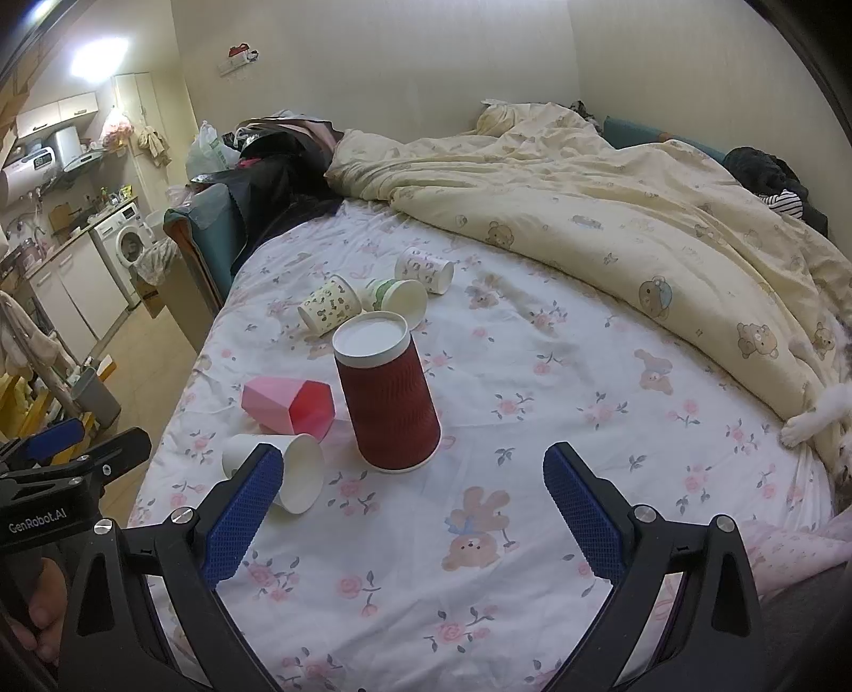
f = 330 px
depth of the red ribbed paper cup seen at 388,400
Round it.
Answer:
25 cm.
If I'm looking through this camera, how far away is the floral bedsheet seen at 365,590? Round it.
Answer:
21 cm.
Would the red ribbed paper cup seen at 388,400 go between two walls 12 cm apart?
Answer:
Yes.
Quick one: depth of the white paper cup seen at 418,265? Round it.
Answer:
48 cm.
